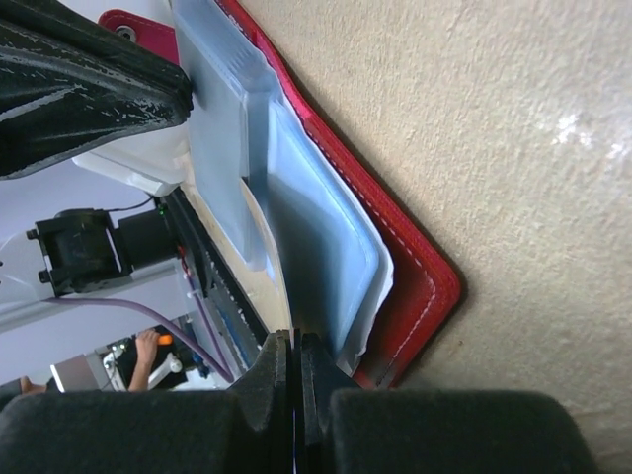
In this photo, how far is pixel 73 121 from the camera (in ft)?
0.51

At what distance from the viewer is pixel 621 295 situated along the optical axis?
0.194 feet

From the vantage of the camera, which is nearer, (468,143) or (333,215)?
(468,143)

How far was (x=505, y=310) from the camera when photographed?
0.263 feet

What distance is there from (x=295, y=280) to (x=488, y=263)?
76mm

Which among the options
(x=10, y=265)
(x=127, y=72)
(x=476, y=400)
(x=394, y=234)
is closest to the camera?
(x=476, y=400)

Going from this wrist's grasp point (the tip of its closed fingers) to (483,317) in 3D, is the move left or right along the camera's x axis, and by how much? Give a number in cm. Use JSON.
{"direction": "right", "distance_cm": 4.1}

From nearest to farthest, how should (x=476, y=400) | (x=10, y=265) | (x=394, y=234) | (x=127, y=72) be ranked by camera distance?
1. (x=476, y=400)
2. (x=394, y=234)
3. (x=127, y=72)
4. (x=10, y=265)

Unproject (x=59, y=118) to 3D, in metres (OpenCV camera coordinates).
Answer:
(-0.095, -0.044, 0.154)

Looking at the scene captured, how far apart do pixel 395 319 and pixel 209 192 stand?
0.406 feet

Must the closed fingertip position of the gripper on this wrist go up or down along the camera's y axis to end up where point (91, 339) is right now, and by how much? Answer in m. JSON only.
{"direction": "down", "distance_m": 0.161}

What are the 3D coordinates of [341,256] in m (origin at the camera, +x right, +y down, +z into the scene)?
(0.006, 0.005, 0.112)

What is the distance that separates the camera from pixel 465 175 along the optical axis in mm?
78

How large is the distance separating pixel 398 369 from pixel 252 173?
7.9 cm

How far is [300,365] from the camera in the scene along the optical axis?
0.367 feet

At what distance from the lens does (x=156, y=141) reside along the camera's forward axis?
0.24m

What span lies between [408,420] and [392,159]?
0.232 ft

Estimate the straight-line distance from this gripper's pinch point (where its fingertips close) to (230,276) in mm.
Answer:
228

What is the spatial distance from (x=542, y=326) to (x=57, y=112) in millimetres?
166

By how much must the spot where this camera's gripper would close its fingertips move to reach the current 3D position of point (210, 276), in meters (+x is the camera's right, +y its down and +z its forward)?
(-0.095, 0.000, 0.268)

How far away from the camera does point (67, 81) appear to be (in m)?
0.14

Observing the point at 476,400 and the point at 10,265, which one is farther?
the point at 10,265

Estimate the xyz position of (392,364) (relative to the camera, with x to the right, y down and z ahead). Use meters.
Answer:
(0.021, 0.035, 0.117)

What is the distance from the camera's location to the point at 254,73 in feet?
0.42

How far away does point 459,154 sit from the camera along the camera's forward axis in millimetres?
78

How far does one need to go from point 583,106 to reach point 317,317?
0.314ft
